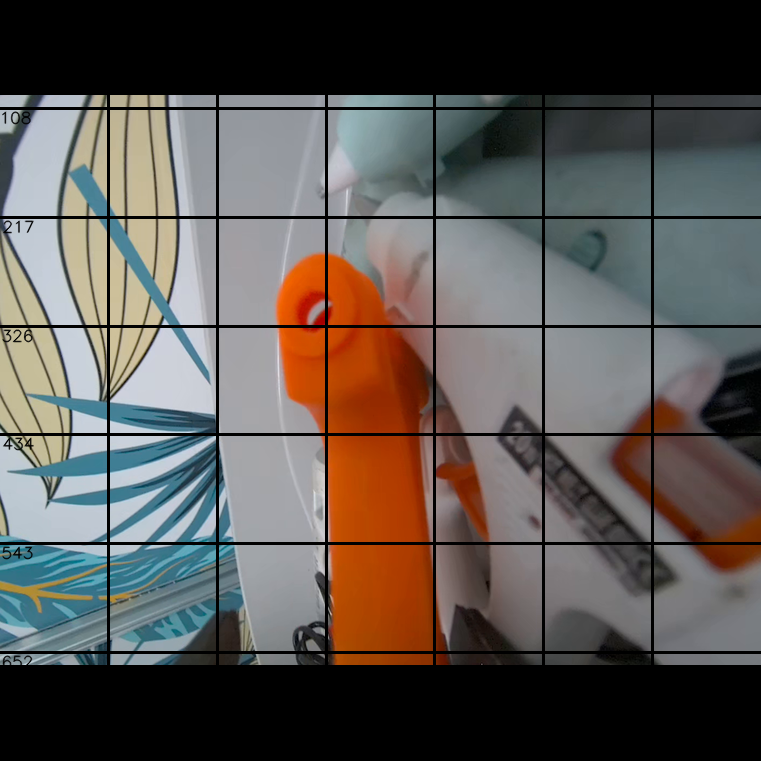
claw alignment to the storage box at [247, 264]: left by 2.2 in and up by 2.7 in
